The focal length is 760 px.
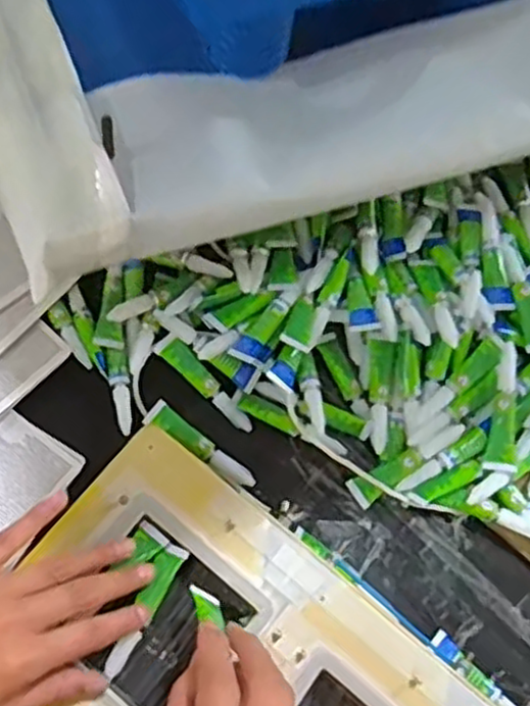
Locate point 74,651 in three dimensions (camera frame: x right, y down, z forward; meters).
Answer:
(-0.098, 0.153, 0.377)

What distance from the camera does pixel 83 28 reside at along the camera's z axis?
0.43 metres

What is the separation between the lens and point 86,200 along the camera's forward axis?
0.41 meters

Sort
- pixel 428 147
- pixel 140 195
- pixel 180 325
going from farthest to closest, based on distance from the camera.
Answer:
1. pixel 180 325
2. pixel 428 147
3. pixel 140 195

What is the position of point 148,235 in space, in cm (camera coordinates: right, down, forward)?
(-6.5, -6.6, 42.1)

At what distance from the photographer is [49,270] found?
1.347ft

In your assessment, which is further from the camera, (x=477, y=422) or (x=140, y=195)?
(x=477, y=422)

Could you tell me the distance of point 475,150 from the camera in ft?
1.54

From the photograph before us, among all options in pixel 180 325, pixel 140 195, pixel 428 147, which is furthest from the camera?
pixel 180 325

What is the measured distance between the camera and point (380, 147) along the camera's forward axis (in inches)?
17.52

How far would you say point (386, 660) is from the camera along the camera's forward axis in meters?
0.44

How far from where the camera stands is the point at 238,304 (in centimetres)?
50.4

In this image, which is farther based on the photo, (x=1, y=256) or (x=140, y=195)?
(x=1, y=256)

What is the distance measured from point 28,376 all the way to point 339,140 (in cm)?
24.2

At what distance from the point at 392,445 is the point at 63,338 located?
9.00 inches

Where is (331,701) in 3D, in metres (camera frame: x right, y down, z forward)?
(0.038, 0.203, 0.441)

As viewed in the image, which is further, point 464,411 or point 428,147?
point 464,411

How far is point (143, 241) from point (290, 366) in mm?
136

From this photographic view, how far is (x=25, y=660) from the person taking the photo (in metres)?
0.36

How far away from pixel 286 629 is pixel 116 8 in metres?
0.38

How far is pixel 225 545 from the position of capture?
44.7 cm

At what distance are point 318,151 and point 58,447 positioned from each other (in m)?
0.24

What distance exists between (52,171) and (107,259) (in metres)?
0.06
